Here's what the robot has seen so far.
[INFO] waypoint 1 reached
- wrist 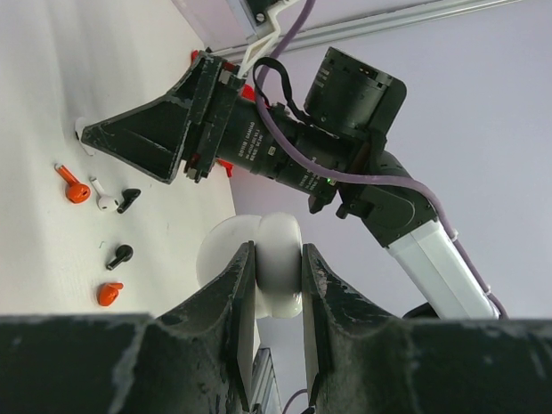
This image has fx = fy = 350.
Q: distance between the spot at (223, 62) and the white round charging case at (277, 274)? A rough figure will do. 175 mm
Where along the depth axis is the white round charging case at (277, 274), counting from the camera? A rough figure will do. 140 mm
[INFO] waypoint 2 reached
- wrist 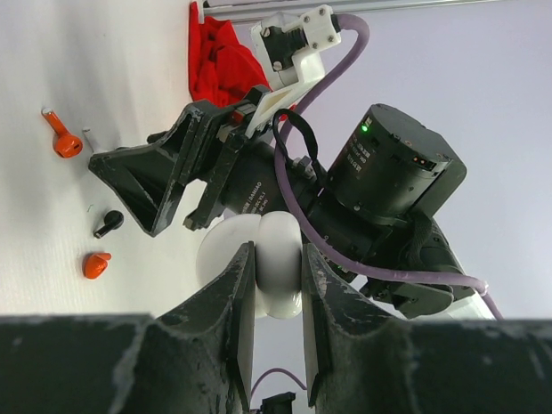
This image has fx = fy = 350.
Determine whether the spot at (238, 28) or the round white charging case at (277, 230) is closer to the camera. the round white charging case at (277, 230)
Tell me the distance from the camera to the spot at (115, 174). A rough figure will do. 253 mm
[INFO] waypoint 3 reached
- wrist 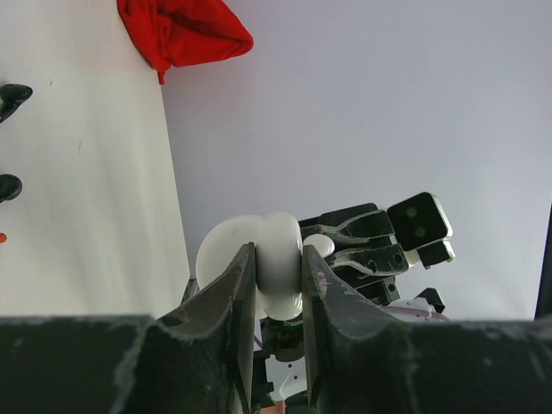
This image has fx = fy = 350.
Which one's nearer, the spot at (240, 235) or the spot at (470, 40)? the spot at (240, 235)
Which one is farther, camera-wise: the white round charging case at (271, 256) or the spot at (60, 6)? the spot at (60, 6)
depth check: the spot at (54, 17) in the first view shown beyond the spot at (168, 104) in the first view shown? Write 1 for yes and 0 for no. 1
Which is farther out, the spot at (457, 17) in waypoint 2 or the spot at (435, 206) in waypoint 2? the spot at (457, 17) in waypoint 2
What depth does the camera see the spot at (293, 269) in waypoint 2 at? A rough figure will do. 140 mm
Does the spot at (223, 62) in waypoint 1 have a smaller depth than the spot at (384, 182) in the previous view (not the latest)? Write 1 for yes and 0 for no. 0
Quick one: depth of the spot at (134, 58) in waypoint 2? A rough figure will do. 365 mm
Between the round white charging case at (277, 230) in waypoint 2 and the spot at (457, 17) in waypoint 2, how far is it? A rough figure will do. 863 mm
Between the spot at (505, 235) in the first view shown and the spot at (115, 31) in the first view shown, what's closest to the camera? the spot at (115, 31) in the first view shown
